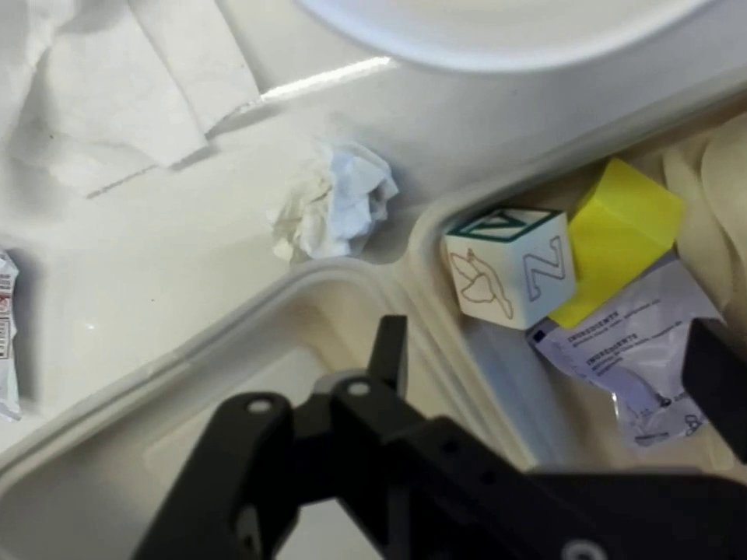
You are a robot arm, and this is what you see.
> Pick the item nearer the photo's right edge: the white bird-printed cube at [508, 246] or the yellow block at [629, 212]?
the yellow block
> After a horizontal flip (left swapped with right), which half of the image would the yellow block at [629, 212] be in, left or right?
left
